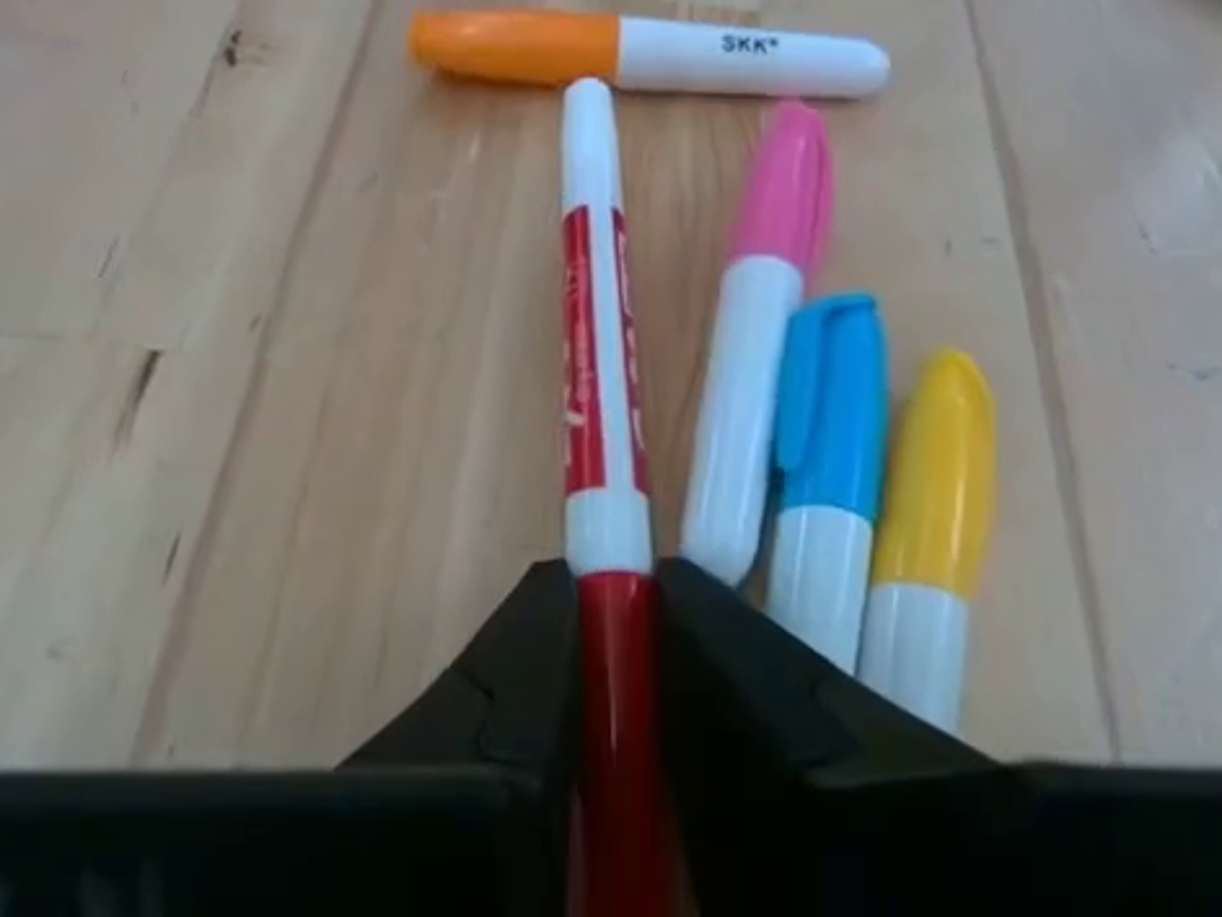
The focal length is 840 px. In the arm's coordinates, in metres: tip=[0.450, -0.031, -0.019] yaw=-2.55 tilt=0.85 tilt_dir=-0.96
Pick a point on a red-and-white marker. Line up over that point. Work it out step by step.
Red-and-white marker: at (591, 348)
Going straight down, the gripper lands at: (619, 604)
Gap right in the image: about -0.004 m
Gap up in the image: about 0.021 m
Image right, in the arm's axes = (cos(yaw), sin(yaw)) = (cos(-2.55), sin(-2.55)) = (-0.830, -0.558)
Image up, in the arm's axes = (-sin(yaw), cos(yaw)) = (0.558, -0.830)
Move = gap right * image right + gap up * image up = -0.004 * (-0.830, -0.558) + 0.021 * (0.558, -0.830) = (0.015, -0.015) m
New position = tip + move = (0.450, -0.031) + (0.015, -0.015) = (0.465, -0.046) m
Distance to move = sqrt(0.015^2 + (-0.015)^2) = 0.021 m
Lined up already (within 0.02 m)? 0.021 >= 0.02, so no
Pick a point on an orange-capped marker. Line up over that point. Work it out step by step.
Orange-capped marker: at (643, 47)
Going straight down, the gripper lands at: (619, 604)
Gap right in the image: about 0.005 m
Gap up in the image: about 0.076 m
Image right, in the arm's axes = (cos(yaw), sin(yaw)) = (cos(-2.55), sin(-2.55)) = (-0.830, -0.558)
Image up, in the arm's axes = (-sin(yaw), cos(yaw)) = (0.558, -0.830)
Move = gap right * image right + gap up * image up = 0.005 * (-0.830, -0.558) + 0.076 * (0.558, -0.830) = (0.038, -0.066) m
New position = tip + move = (0.450, -0.031) + (0.038, -0.066) = (0.488, -0.097) m
Distance to move = sqrt(0.038^2 + (-0.066)^2) = 0.076 m
Lined up already (within 0.02 m)? 0.076 >= 0.02, so no
